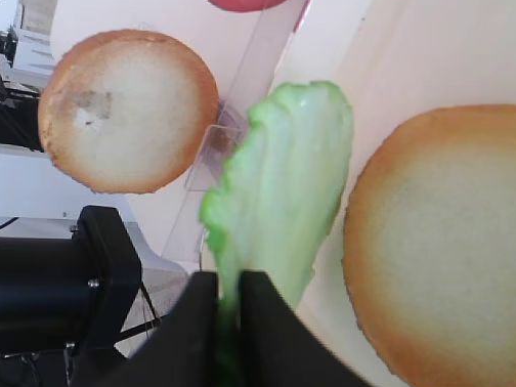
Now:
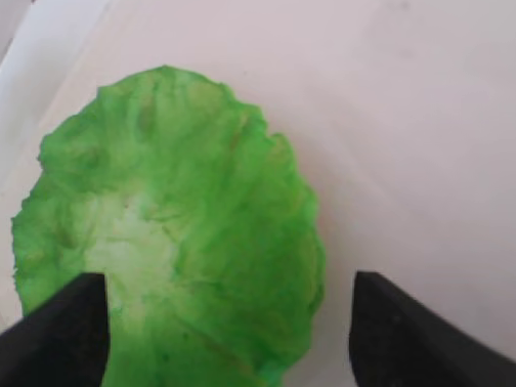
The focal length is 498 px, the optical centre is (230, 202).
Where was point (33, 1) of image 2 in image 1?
[294, 30]
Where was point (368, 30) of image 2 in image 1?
out of view
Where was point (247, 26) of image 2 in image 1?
out of view
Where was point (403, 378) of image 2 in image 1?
on the gripper
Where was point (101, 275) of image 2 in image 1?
on the gripper
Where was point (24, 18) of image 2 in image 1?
[287, 47]
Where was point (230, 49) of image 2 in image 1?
out of view
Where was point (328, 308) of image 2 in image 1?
out of view
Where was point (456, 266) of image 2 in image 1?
out of view
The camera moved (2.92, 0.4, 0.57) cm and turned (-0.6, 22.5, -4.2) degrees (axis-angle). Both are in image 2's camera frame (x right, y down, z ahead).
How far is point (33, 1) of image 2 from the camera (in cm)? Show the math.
Match in image 1: (294, 30)
Lens distortion: small
Without the rotation = (294, 30) rotated by (0.6, -22.5, 4.2) degrees = (108, 18)
Disparity in x = 108 - 33 = 75 px
Pixels from centre = 108 - 230 = -122 px
Depth = (focal length * move right - pixels from centre * move ahead) / disparity = (498 * 2.92 - (-122) * 0.57) / 75 = (1454.16 - (-69.54)) / 75 = 1523.7 / 75 = 20.3 cm
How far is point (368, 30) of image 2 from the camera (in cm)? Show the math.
Match in image 1: out of view, so can't triangulate
Depth ~ 15.4 cm
